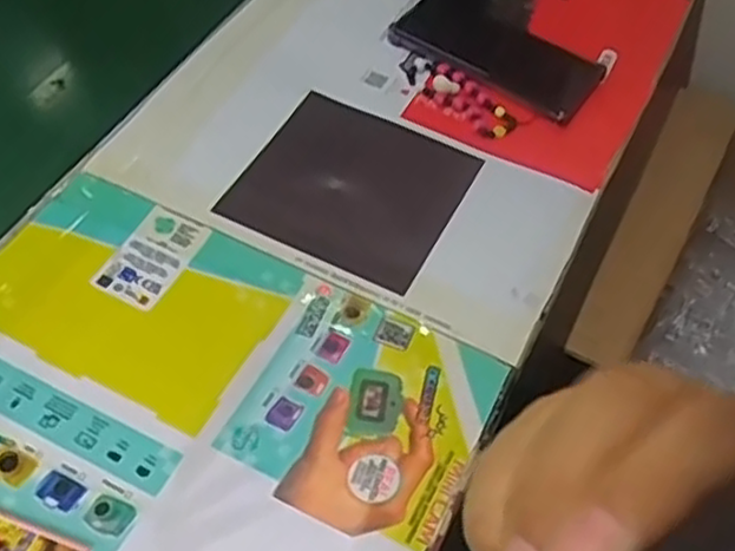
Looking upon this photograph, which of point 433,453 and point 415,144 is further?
point 415,144

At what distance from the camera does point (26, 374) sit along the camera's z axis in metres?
0.48

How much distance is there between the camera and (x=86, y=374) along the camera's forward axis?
1.614 feet

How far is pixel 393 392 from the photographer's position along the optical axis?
489 mm

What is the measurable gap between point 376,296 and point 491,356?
8.2 centimetres

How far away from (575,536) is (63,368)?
409 mm

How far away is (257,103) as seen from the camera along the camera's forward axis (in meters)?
0.63

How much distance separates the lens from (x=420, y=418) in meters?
0.48

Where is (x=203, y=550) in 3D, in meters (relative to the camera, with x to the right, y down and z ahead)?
(-0.086, 0.145, 0.433)

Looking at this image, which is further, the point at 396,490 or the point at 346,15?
the point at 346,15

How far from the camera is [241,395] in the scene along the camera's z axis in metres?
0.48

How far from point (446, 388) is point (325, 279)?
4.24 inches

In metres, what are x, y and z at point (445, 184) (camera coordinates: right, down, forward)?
(0.056, -0.065, 0.585)

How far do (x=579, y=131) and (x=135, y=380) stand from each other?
0.38m

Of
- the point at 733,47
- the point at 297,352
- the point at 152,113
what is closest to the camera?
the point at 297,352

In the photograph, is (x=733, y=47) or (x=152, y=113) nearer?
(x=152, y=113)

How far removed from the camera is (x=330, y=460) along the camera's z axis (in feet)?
1.51

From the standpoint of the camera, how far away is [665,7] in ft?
2.34

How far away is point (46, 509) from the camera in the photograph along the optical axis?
1.440ft

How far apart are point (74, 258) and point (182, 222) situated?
7.2 centimetres

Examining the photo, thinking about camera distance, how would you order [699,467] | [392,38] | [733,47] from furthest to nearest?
[733,47]
[392,38]
[699,467]

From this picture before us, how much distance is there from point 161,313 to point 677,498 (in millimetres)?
415

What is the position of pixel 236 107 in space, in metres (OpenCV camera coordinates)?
(-0.098, -0.126, 0.623)
